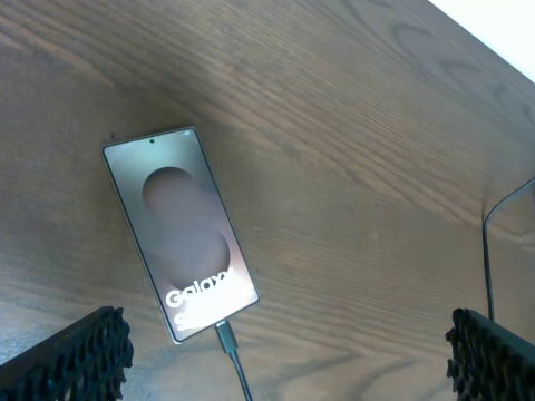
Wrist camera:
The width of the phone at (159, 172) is 74 mm.
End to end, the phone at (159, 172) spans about 160 mm.
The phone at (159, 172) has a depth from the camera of 289 mm.
